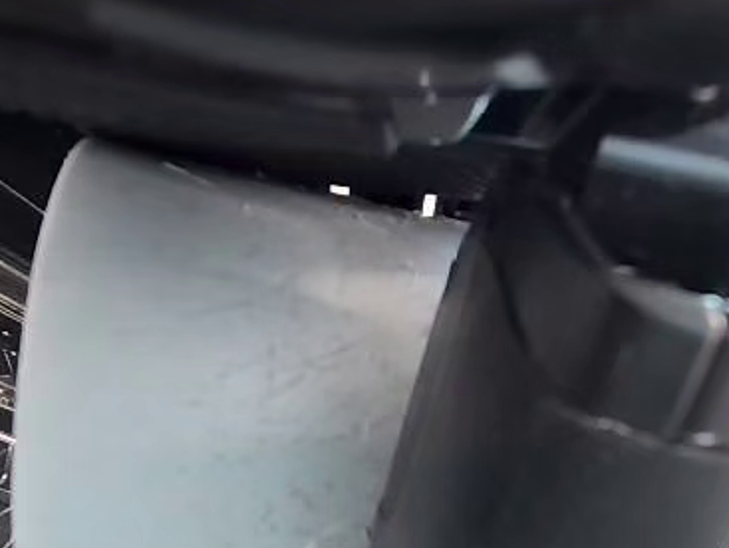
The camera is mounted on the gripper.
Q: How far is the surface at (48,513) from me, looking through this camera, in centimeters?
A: Approximately 7.1 centimeters
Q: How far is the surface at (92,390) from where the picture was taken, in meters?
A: Approximately 0.072 meters
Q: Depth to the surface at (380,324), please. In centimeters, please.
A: Approximately 7.6 centimeters
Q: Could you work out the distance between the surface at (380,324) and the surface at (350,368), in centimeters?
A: Approximately 0.7 centimeters
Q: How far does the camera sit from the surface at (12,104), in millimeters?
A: Approximately 64 millimeters
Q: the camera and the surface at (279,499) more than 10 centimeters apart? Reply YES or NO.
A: NO
